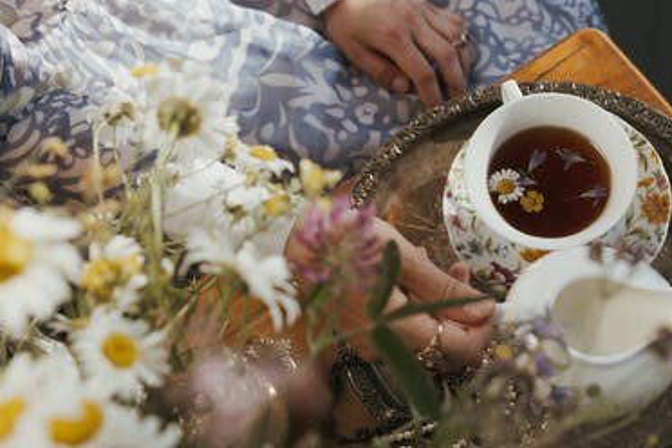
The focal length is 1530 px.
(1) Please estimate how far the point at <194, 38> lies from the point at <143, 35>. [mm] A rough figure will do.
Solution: 38 millimetres
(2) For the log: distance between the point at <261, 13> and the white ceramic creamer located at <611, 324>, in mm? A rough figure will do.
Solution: 453 millimetres
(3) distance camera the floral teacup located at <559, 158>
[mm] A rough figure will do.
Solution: 915 millimetres
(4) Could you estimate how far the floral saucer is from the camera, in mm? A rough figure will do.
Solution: 875 millimetres
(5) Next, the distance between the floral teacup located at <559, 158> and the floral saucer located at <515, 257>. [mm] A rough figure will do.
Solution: 78 millimetres
